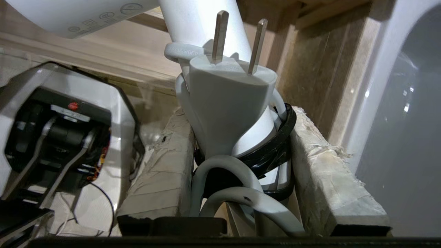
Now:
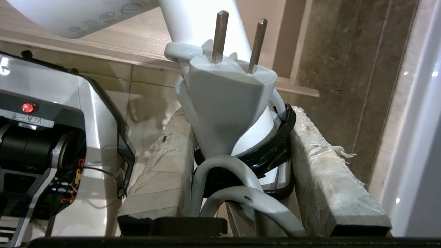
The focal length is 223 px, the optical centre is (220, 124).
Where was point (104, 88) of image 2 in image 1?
[125, 93]
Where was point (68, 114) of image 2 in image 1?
[100, 113]
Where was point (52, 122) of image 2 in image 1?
[88, 117]
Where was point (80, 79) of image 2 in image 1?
[110, 87]
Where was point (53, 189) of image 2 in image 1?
[79, 169]
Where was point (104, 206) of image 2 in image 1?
[119, 186]
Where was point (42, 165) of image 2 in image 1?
[75, 149]
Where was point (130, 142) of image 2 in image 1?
[142, 138]
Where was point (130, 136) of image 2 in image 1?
[143, 133]
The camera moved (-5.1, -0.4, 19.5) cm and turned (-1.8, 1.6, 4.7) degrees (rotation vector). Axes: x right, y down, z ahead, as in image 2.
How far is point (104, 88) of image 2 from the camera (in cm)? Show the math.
Match in image 1: (125, 93)
Lens distortion: small
Without the rotation = (125, 93) rotated by (1.8, -1.6, -4.7) degrees = (115, 94)
Parallax in x = 115 − 104 = 11 px
Pixels from centre = 115 − 220 = -105 px
Depth = (focal length × move right − pixels from centre × move ahead) / parallax = (223 × (-5.1) − (-105) × 19.5) / 11 = (-1137.3 − (-2047.5)) / 11 = 910.2 / 11 = 82.7 cm
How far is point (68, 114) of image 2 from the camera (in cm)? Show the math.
Match in image 1: (100, 113)
Lens distortion: small
Without the rotation = (100, 113) rotated by (1.8, -1.6, -4.7) degrees = (91, 116)
Parallax in x = 91 − 68 = 23 px
Pixels from centre = 91 − 220 = -129 px
Depth = (focal length × move right − pixels from centre × move ahead) / parallax = (223 × (-5.1) − (-129) × 19.5) / 23 = (-1137.3 − (-2515.5)) / 23 = 1378.2 / 23 = 59.9 cm
